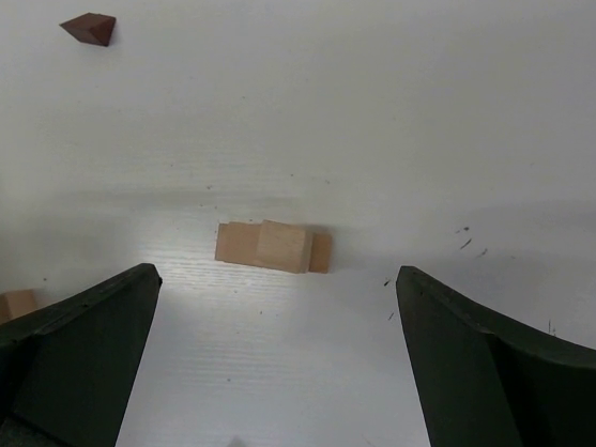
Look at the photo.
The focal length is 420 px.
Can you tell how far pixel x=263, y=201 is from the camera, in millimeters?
347 millimeters

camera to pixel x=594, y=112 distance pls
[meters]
0.324 meters

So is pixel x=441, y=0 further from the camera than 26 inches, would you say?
no

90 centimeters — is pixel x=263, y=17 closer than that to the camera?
yes

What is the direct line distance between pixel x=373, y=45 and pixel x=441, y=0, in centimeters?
6.6 centimeters

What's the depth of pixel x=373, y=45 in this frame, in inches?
13.7 inches

